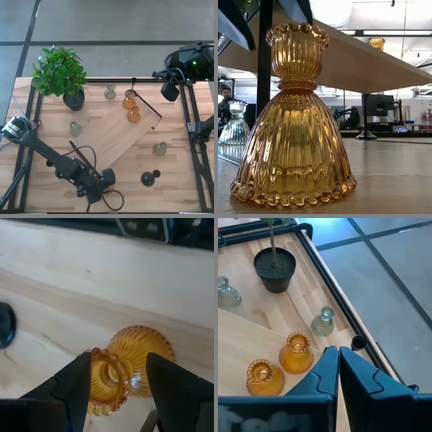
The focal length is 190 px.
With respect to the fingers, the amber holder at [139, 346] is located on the right.
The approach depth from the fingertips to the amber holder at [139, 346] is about 3.4 cm.
